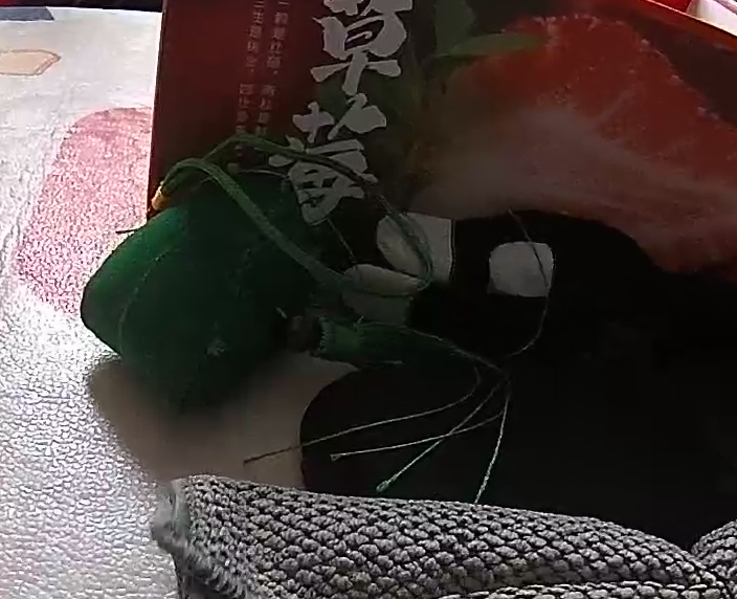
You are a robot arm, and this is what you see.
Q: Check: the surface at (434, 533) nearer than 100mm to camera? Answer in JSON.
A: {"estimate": false}
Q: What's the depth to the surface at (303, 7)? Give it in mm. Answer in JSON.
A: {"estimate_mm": 229}
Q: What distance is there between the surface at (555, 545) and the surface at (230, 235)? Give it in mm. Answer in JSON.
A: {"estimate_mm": 116}
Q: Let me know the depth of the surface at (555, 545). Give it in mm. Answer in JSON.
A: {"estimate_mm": 162}
